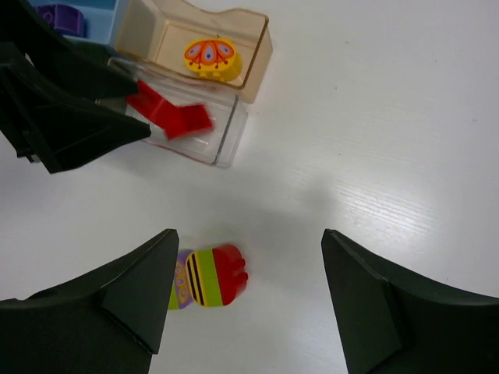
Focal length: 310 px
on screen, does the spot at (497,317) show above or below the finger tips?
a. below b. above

a.

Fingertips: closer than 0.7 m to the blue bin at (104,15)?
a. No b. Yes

b.

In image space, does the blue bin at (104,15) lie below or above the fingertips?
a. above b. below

a.

